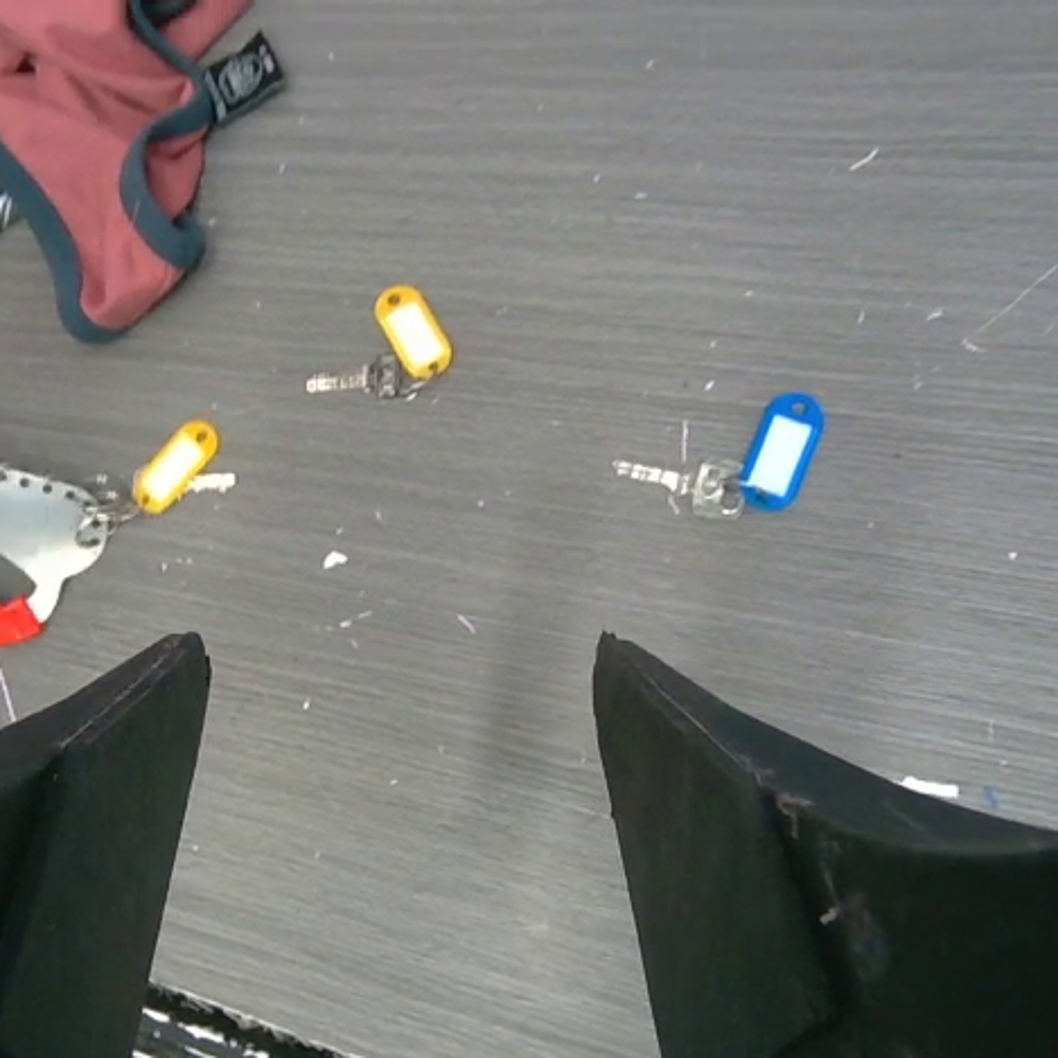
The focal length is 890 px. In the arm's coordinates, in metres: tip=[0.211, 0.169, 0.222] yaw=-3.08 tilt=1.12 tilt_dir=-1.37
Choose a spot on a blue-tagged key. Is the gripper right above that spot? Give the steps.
Blue-tagged key: at (790, 429)
Going straight down, the gripper lands at: (553, 713)
Error right in the image ≈ 0.096 m
Error up in the image ≈ 0.105 m
Image right, in the arm's axes = (cos(yaw), sin(yaw)) = (cos(-3.08), sin(-3.08)) = (-0.998, -0.062)
Image up, in the arm's axes = (-sin(yaw), cos(yaw)) = (0.062, -0.998)
Move = error right × image right + error up × image up = 0.096 × (-0.998, -0.062) + 0.105 × (0.062, -0.998) = (-0.089, -0.111) m
Goal = tip + move = (0.211, 0.169) + (-0.089, -0.111) = (0.122, 0.058) m
Length of the move = √((-0.089)² + (-0.111)²) = 0.142 m
Lined up (within 0.02 m)? 0.142 ≥ 0.02, so no
